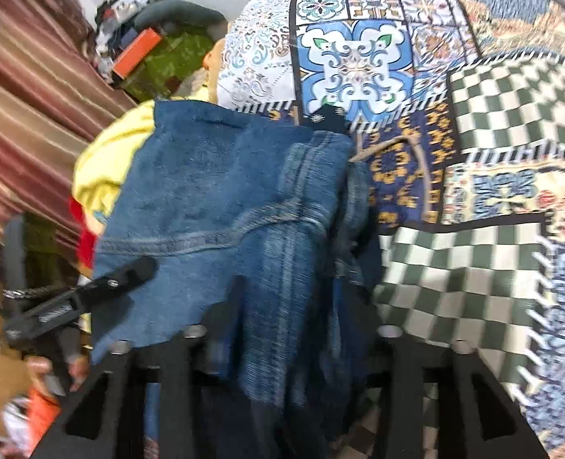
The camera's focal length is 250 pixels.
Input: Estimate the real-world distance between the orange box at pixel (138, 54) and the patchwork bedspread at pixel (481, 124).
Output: about 1269 millimeters
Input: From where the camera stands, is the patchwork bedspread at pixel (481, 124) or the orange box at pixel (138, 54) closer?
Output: the patchwork bedspread
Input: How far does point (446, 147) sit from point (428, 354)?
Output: about 142 millimeters
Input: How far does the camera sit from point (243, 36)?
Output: about 231 millimeters
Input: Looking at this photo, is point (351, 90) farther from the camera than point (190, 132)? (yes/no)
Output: yes
